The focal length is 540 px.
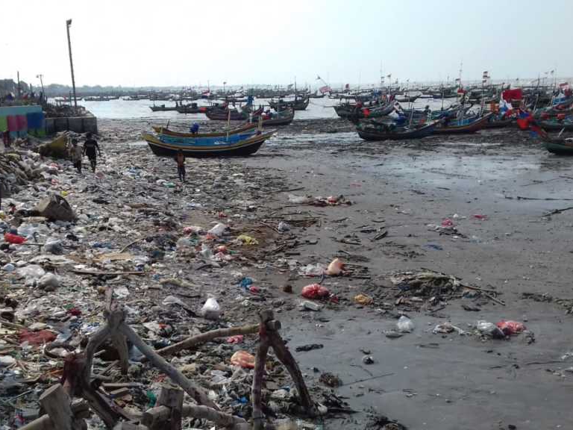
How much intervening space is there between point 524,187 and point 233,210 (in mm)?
8965

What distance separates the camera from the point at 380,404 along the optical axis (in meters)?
4.78

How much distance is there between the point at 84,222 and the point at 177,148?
12.8m

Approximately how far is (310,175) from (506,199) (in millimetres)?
6293

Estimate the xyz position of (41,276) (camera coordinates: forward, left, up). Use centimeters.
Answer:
(622, 287, -72)

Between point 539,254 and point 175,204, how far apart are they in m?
7.45

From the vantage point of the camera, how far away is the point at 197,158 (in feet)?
73.3

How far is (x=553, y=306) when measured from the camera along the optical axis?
23.4ft

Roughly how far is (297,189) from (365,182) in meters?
2.65

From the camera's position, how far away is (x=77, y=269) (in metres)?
6.67

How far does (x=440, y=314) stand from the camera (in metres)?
6.80

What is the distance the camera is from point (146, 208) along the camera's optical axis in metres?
11.1

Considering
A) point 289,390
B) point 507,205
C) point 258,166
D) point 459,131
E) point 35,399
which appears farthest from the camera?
point 459,131

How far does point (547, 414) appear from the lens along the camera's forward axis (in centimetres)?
470

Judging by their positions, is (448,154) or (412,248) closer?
(412,248)

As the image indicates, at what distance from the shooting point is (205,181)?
16.5m

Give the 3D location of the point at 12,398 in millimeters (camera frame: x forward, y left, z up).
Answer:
(3652, 1889, -1263)

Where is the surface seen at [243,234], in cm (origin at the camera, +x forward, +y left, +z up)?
(1010, 80, -35)

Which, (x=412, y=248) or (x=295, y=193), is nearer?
(x=412, y=248)

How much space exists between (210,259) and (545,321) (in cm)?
459

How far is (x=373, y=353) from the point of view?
5775 mm

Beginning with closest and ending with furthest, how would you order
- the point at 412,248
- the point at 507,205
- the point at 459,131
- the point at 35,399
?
the point at 35,399 < the point at 412,248 < the point at 507,205 < the point at 459,131

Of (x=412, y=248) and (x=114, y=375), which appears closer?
(x=114, y=375)
